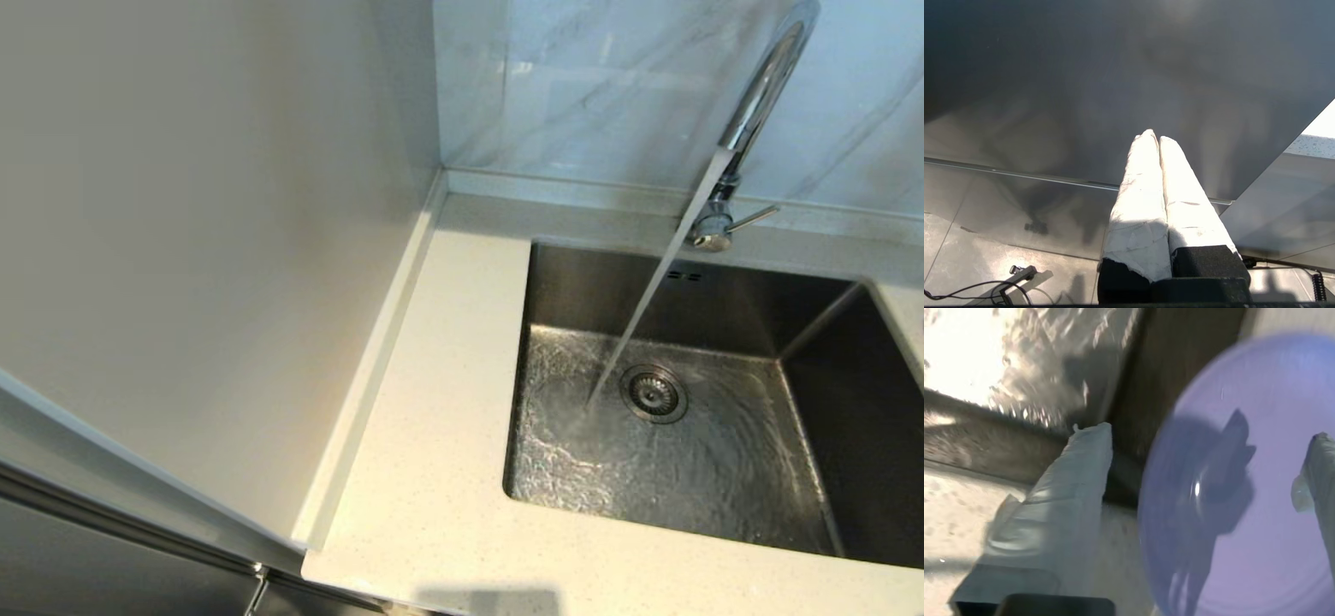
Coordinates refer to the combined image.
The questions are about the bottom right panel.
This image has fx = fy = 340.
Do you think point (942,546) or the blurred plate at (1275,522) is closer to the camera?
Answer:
That's point (942,546).
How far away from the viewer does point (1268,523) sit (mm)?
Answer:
About 216mm.
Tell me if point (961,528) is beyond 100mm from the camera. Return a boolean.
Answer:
true
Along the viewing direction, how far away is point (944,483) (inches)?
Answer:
About 7in.
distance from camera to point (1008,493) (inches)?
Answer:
Somewhere near 7in.
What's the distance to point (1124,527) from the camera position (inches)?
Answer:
Close to 8in.
